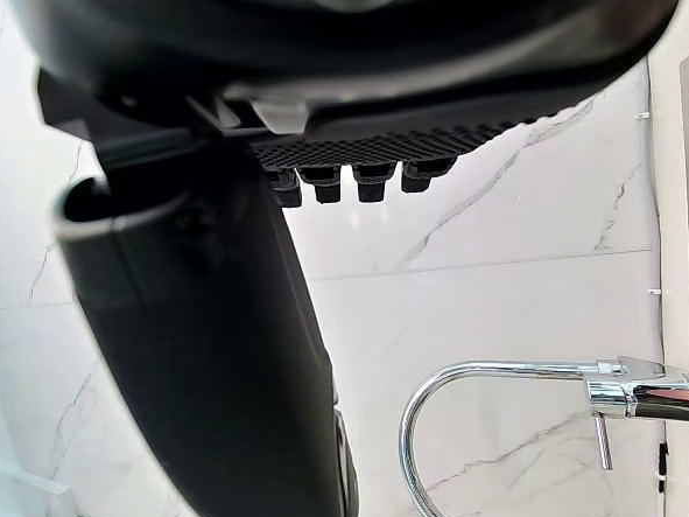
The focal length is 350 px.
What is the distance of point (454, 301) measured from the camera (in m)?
0.541

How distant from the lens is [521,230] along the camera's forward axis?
0.489m

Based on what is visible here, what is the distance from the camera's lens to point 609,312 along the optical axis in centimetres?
46.2

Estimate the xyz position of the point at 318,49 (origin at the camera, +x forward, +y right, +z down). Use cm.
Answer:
(4.8, -0.3, -2.8)

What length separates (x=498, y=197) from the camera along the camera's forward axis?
1.625 feet

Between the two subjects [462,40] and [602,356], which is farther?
[602,356]

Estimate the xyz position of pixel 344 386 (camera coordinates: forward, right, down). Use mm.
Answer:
(643, 0, 236)

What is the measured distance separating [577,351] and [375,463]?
0.390 meters

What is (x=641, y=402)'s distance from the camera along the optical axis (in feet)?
1.116

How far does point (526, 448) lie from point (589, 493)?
97 millimetres

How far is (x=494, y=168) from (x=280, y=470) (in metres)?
0.507

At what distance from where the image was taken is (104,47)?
45 millimetres

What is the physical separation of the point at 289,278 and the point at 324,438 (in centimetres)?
3.4

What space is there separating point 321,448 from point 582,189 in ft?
1.665

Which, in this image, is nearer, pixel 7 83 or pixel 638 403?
pixel 638 403

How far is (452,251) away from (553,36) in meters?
0.501

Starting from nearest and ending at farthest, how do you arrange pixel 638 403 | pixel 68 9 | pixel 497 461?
pixel 68 9 → pixel 638 403 → pixel 497 461

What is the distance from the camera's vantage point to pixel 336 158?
89 mm

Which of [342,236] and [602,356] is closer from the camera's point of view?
[602,356]

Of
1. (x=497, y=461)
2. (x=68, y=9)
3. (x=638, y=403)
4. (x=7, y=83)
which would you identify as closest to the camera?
(x=68, y=9)

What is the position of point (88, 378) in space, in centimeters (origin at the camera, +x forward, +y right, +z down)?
(98.5, -72.5, 34.0)

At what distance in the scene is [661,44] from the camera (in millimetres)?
379

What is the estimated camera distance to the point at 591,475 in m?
0.496
